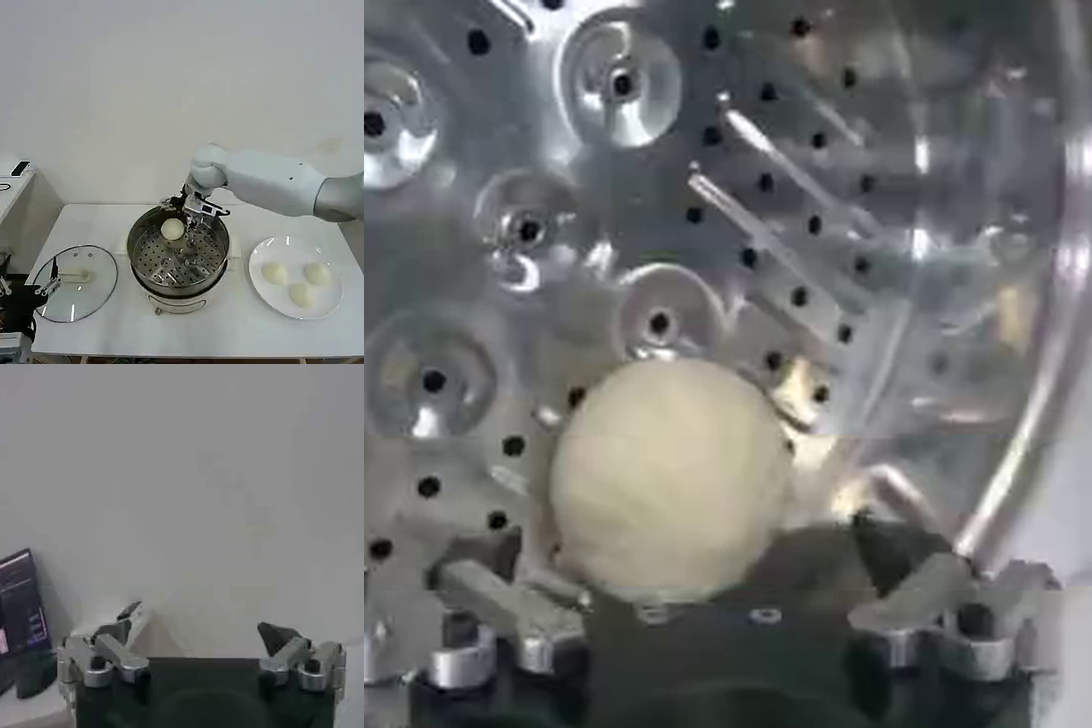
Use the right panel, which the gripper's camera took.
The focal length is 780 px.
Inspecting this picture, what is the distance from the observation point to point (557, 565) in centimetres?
23.8

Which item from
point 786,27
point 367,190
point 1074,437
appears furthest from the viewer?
point 1074,437

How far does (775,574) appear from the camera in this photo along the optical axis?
0.250 metres

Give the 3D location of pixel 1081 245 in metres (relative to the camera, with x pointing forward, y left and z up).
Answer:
(0.223, -0.097, 0.033)

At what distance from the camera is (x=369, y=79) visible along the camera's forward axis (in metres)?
0.193

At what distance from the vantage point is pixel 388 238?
202 mm

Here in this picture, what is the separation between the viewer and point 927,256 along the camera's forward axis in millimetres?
269

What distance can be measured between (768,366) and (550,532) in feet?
0.295

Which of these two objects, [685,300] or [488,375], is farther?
[685,300]

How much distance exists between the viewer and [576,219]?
0.225m

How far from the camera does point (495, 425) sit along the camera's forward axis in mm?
226

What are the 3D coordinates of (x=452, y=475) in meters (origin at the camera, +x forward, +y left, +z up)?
(0.223, 0.082, -0.033)

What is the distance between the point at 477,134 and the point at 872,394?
0.516 ft

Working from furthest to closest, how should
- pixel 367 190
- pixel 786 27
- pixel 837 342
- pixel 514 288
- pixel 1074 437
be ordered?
pixel 1074 437, pixel 837 342, pixel 786 27, pixel 514 288, pixel 367 190

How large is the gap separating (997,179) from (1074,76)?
37 mm

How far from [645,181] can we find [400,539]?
129mm

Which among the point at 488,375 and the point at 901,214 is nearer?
the point at 488,375

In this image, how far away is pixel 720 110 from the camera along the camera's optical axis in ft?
0.783

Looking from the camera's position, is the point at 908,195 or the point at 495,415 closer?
the point at 495,415

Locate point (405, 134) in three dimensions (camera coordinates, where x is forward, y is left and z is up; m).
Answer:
(0.199, 0.087, 0.062)

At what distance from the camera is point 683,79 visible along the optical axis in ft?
0.760

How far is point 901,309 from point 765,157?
7.2cm

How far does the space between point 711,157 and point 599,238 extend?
4.3 cm
